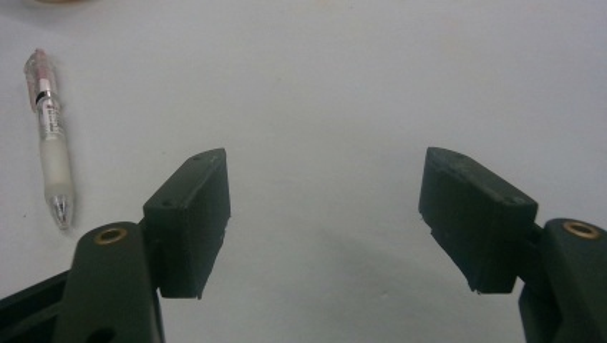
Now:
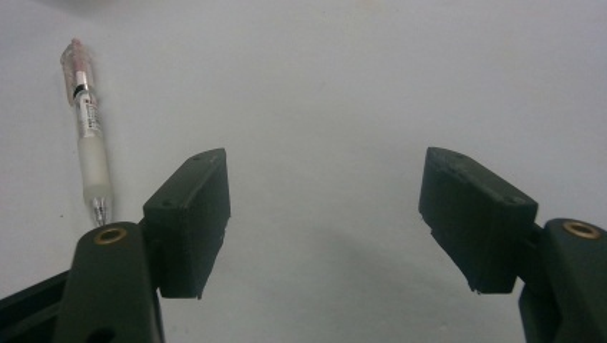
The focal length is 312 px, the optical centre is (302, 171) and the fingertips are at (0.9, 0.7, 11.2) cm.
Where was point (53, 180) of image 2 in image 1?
[16, 183]
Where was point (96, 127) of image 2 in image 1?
[58, 131]
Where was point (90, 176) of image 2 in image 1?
[51, 176]
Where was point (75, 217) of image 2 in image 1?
[38, 216]
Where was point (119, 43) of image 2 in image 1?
[83, 51]
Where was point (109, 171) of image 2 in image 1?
[71, 171]
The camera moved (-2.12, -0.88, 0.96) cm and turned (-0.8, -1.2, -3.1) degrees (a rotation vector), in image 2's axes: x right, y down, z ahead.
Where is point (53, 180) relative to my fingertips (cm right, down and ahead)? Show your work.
In image 1: (16, 183)
Lens distortion: small
Corrected for the turn = (16, 183) rotated by (0.8, 1.2, 3.1) degrees = (28, 163)
Disparity in x = 28 − 53 = -25 px
Pixels from centre = 28 − 302 = -274 px
Depth = (focal length × move right − pixels from centre × move ahead) ÷ disparity = (312 × (-2.12) − (-274) × 0.96) ÷ (-25) = (-661.44 − (-263.04)) ÷ (-25) = -398.4 ÷ (-25) = 15.9 cm
Right of the camera = (x − centre x) × depth ÷ focal length = (53 − 302) × 15.9 ÷ 312 = -12.7 cm
Down from the camera = (y − centre y) × depth ÷ focal length = (180 − 171) × 15.9 ÷ 312 = 0.5 cm
Offset = (right, down, depth) − fingertips = (-12.7, 0.5, 15.9) − (0.9, 0.7, 11.2) = (-13.6, -0.2, 4.7) cm
Between the fingers? no
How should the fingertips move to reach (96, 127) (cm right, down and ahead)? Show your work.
In image 1: (58, 131)
Lens distortion: small
Corrected for the turn = (58, 131) rotated by (0.8, 1.2, 3.1) degrees = (70, 114)
Disparity in x = 70 − 96 = -26 px
Pixels from centre = 70 − 302 = -232 px
Depth = (focal length × move right − pixels from centre × move ahead) ÷ disparity = (312 × (-2.12) − (-232) × 0.96) ÷ (-26) = (-661.44 − (-222.72)) ÷ (-26) = -438.72 ÷ (-26) = 16.9 cm
Right of the camera = (x − centre x) × depth ÷ focal length = (96 − 302) × 16.9 ÷ 312 = -11.2 cm
Down from the camera = (y − centre y) × depth ÷ focal length = (127 − 171) × 16.9 ÷ 312 = -2.4 cm
Offset = (right, down, depth) − fingertips = (-11.2, -2.4, 16.9) − (0.9, 0.7, 11.2) = (-12.1, -3.1, 5.7) cm
Between the fingers? no
